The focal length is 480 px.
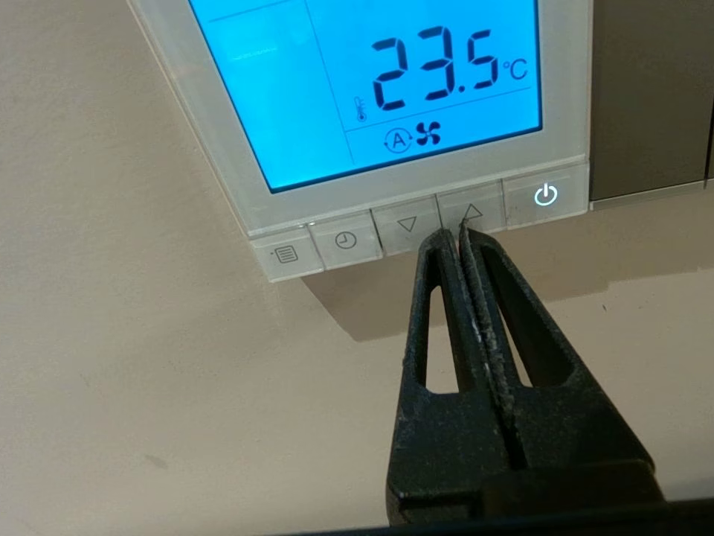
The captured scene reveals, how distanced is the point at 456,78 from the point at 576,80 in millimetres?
26

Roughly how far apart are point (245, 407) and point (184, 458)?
45mm

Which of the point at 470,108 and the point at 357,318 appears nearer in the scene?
the point at 470,108

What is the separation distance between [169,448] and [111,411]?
0.096ft

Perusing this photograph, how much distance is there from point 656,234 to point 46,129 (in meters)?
0.171

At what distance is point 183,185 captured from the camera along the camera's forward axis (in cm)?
13.0

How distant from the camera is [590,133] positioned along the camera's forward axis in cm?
10.5

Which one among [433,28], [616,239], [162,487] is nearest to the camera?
[433,28]

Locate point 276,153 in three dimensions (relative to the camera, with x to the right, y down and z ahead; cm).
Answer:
(-1.7, -2.5, 10.5)

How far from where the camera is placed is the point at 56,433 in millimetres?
194

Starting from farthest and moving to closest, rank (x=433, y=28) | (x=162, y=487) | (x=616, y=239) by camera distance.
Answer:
(x=162, y=487) → (x=616, y=239) → (x=433, y=28)

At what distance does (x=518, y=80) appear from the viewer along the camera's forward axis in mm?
97

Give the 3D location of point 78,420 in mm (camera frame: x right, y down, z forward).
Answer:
(-105, 58, 189)

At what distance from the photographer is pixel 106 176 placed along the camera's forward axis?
12.9cm

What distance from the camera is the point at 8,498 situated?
0.728 feet

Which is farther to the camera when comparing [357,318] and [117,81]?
[357,318]

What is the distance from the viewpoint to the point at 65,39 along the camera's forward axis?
0.361ft

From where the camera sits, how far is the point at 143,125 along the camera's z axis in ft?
0.397

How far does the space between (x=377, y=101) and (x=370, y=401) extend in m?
0.120

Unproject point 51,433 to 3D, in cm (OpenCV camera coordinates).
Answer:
(-11.8, 6.5, 19.4)

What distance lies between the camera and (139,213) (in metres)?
0.135

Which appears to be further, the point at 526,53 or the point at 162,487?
the point at 162,487

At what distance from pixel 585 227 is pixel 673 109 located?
44 mm
